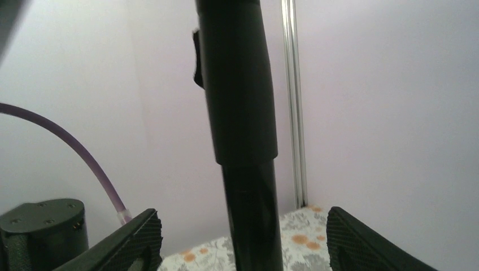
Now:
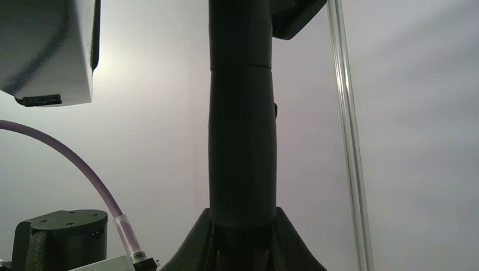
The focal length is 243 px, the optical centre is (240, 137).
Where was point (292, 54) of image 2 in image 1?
out of view
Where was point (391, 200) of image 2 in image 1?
[324, 112]
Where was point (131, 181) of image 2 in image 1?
[70, 103]
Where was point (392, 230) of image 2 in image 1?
[324, 137]
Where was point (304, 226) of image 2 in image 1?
hidden
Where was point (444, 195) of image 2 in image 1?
[365, 100]
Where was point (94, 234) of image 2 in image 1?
on the gripper
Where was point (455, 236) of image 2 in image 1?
[369, 131]
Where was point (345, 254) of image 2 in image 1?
[286, 163]
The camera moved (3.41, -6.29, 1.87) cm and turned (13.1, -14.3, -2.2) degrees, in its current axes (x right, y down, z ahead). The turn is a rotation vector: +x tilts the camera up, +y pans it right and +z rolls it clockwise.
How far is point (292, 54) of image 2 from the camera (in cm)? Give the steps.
Same point in image 1: out of view, so can't triangulate
Depth by eye: about 69.5 cm
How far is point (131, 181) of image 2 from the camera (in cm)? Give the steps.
Same point in image 1: (70, 103)
Lens distortion: small
Corrected for the turn = (70, 103) rotated by (-13.1, 14.3, 2.2) degrees = (149, 155)
Parallax in y = 155 - 181 = -26 px
Pixels from centre = 155 - 137 = 18 px
Depth = (focal length * move down - pixels from centre * move ahead) / parallax = (243 * (-6.29) - 18 * 1.87) / (-26) = (-1528.47 - 33.66) / (-26) = -1562.13 / (-26) = 60.1 cm
